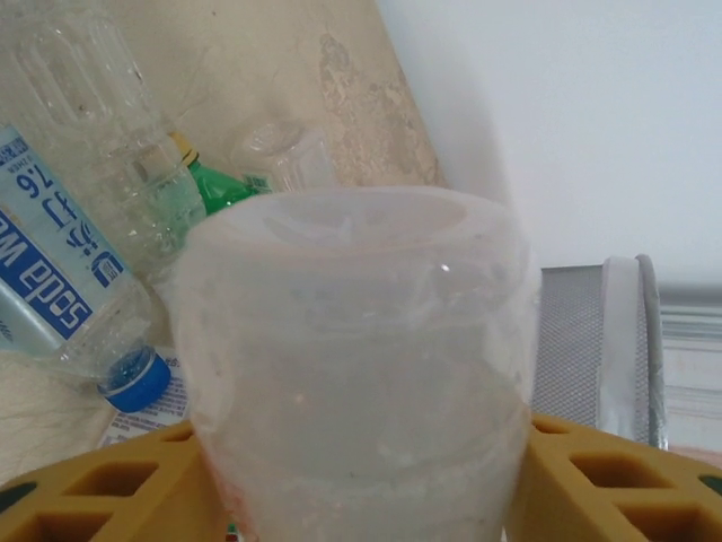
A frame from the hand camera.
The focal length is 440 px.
The blue-labelled bottle @ (x=73, y=304) closer than 60 mm to the fingertips? Reply YES or NO.
=> NO
